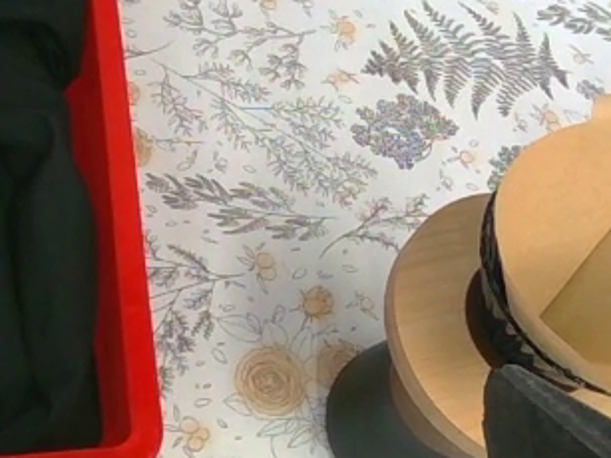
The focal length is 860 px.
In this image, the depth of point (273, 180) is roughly 51.8 centimetres.
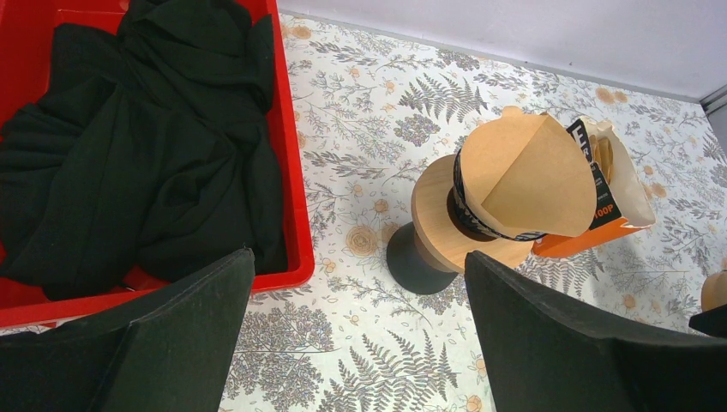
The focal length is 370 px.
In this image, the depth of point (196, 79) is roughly 42.7 centimetres.
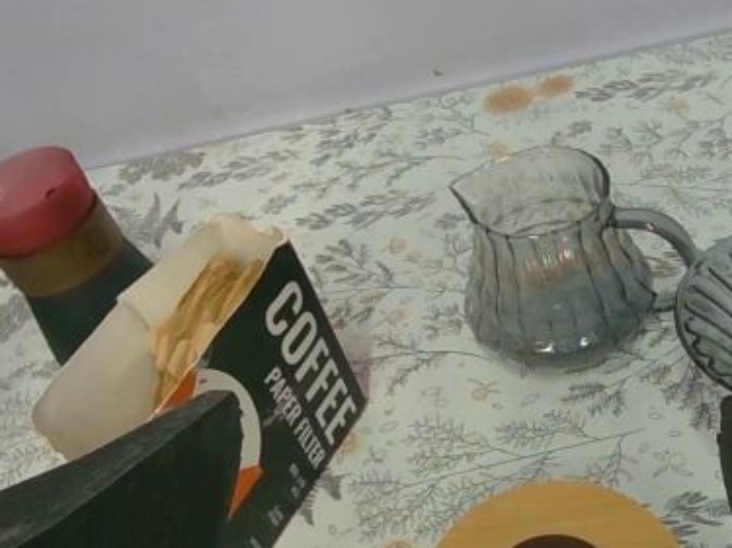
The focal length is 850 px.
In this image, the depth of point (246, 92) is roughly 75.5 centimetres.
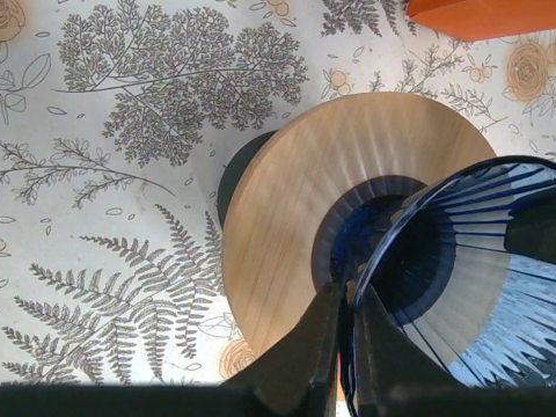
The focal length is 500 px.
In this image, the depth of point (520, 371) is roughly 15.6 centimetres.
